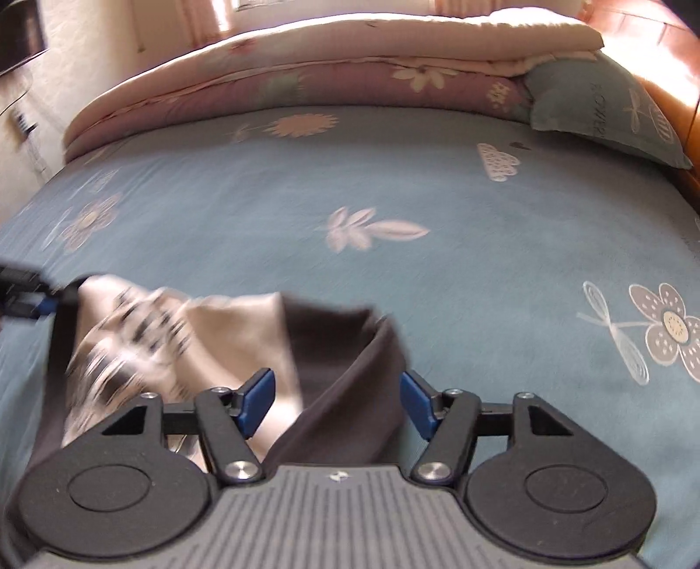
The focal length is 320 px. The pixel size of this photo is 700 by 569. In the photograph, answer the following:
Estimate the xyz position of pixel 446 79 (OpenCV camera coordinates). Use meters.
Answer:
(0.244, -0.497, 0.588)

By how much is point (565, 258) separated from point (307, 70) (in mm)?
702

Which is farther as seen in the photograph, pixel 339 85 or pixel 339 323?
pixel 339 85

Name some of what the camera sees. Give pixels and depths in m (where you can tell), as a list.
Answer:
- cream sweatshirt (145, 342)
- teal pillow (603, 101)
- blue-green bedsheet (393, 197): 0.402 m

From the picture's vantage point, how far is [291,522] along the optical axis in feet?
0.148

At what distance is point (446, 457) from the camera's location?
2.47 inches

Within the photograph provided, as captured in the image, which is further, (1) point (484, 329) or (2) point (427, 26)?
(2) point (427, 26)

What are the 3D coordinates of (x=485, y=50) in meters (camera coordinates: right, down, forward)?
(0.333, -0.565, 0.525)

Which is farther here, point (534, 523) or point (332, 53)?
point (332, 53)

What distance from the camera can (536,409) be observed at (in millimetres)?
79

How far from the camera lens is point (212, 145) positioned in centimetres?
61.3

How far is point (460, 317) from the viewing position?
0.900 ft

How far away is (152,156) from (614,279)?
911mm

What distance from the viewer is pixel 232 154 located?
555mm

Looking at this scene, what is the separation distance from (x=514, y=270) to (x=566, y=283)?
0.062 meters

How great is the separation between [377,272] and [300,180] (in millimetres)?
219

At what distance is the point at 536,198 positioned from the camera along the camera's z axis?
1.251ft

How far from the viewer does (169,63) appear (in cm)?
71.1
